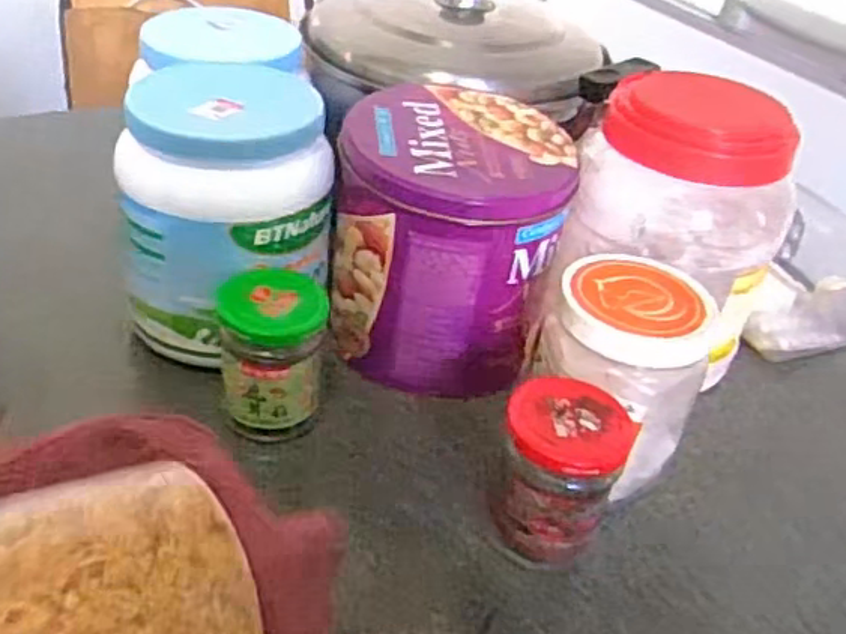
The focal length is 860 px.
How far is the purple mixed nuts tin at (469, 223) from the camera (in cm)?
58.4
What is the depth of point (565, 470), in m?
0.436
